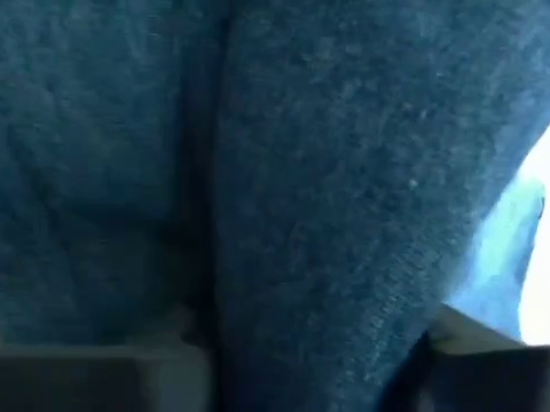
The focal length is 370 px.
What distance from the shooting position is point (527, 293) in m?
0.148

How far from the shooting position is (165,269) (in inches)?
3.39

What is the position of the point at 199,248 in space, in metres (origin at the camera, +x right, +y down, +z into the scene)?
(-0.017, 0.010, 0.086)

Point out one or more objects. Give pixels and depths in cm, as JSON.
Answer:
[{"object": "navy garment", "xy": [230, 309], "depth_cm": 7.2}]

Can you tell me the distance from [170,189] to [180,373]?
1.80 inches

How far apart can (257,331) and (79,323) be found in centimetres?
4.6

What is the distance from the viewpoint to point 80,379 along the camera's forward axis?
3.4 centimetres

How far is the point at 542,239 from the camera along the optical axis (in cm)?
14.4

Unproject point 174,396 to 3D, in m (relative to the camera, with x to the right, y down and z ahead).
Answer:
(-0.012, 0.022, 0.042)

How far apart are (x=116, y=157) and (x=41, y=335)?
0.046 meters

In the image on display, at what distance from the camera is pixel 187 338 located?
0.060 meters

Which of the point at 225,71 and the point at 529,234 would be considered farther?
the point at 529,234

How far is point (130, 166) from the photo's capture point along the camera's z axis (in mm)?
77

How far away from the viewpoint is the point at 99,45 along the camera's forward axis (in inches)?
2.77

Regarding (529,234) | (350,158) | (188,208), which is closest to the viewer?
(350,158)

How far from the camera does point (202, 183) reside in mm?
82
